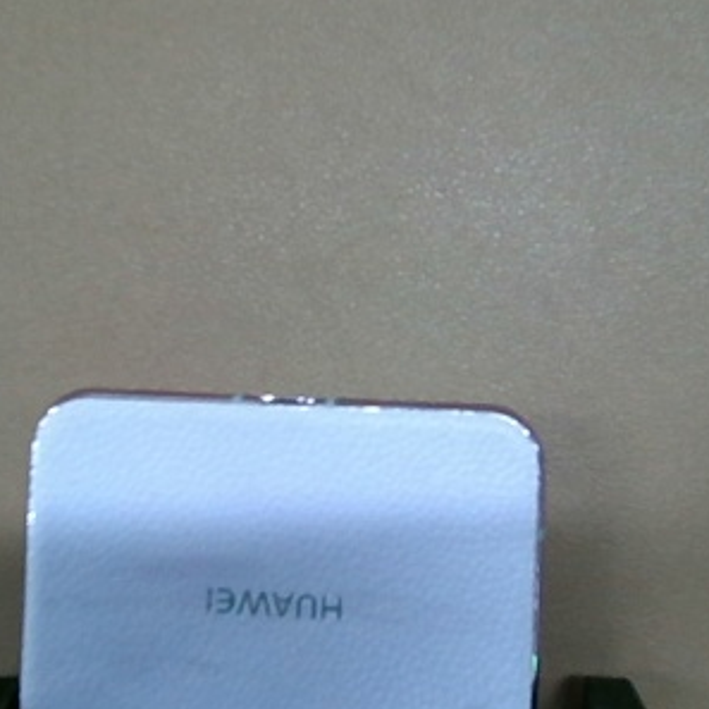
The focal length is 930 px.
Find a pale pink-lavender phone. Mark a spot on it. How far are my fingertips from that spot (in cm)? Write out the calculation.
Where the fingertips would meet: at (309, 699), depth ≈ 16.4 cm
Pale pink-lavender phone: at (287, 578), depth ≈ 12.8 cm
Forward = object depth − fingertip depth = 12.8 − 16.4 = -3.6 cm
Right of the fingertips ≈ -0.1 cm
Down from the fingertips ≈ -3.1 cm
Distance = √(forward² + right² + down²) = √((-3.6)² + (-0.1)² + (-3.1)²) = 4.8 cm
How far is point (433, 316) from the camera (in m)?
0.145
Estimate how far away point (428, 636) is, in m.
0.128
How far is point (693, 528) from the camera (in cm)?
14.4
